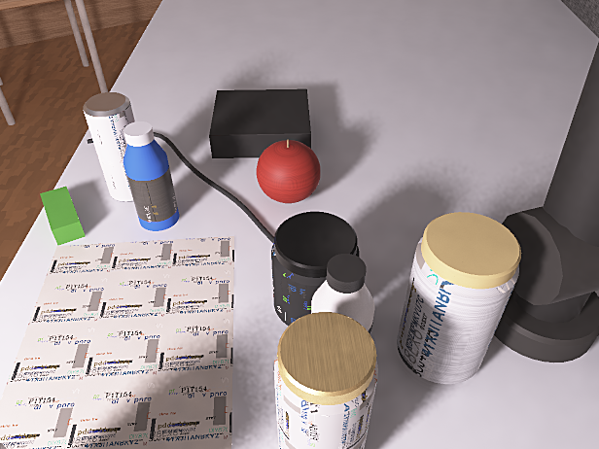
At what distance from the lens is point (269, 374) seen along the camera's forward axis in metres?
0.492

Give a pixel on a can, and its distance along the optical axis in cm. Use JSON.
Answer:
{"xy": [111, 138], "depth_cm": 60.9}

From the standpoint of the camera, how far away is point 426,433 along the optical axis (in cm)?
45.0

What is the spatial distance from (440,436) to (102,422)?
29.5 centimetres

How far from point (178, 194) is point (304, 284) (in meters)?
0.290

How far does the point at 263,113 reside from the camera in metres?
0.769

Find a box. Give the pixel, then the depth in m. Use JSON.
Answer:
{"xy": [258, 120], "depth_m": 0.753}

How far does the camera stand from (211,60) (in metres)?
0.987

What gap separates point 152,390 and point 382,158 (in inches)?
17.64

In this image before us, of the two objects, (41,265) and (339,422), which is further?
(41,265)

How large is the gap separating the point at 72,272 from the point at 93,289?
1.56 inches

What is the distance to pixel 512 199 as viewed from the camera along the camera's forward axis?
2.244 feet

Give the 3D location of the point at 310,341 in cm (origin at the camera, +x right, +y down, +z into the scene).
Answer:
(0.8, 7.9, 35.1)

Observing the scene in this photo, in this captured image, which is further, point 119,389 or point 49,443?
point 119,389

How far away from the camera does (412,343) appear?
0.468 meters

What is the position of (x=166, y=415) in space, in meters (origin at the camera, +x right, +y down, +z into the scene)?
(-0.118, 0.170, 0.462)

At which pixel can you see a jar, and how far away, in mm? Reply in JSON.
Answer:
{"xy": [305, 259], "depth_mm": 468}

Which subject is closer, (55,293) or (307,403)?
(307,403)

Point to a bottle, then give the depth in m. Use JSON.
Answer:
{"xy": [149, 178], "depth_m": 0.585}

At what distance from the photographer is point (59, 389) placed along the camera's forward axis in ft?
1.578

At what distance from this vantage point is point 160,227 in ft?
2.088
